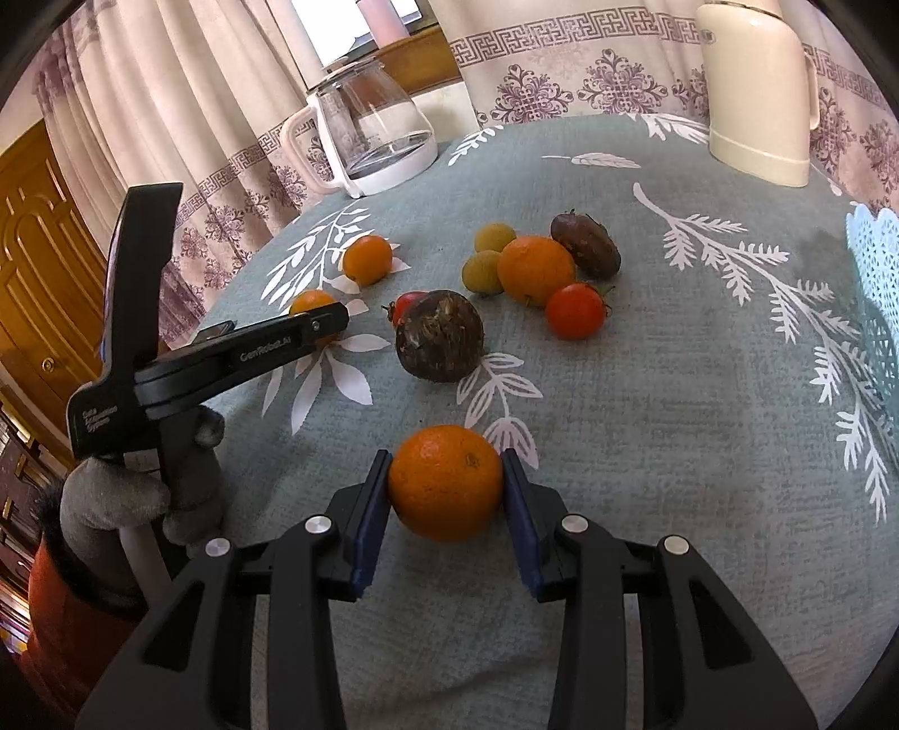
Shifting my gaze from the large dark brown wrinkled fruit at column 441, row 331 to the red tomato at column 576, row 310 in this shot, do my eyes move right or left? right
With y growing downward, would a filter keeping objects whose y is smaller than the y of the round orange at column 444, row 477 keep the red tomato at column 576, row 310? yes
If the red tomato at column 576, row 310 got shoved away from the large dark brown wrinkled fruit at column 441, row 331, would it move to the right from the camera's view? yes
